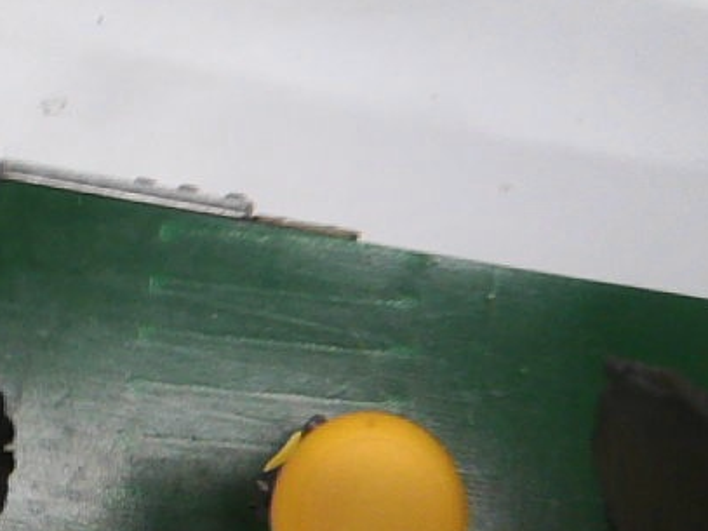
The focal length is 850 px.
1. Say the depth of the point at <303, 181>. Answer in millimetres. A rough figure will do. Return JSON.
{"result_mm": 327}
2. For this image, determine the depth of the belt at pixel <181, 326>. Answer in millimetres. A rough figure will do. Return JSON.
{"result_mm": 241}
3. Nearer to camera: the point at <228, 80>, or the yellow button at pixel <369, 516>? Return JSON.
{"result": "yellow button at pixel <369, 516>"}
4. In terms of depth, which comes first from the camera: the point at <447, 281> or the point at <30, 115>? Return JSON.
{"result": "point at <447, 281>"}
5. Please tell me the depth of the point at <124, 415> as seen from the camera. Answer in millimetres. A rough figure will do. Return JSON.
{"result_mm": 234}
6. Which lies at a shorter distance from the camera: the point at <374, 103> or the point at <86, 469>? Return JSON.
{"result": "point at <86, 469>"}
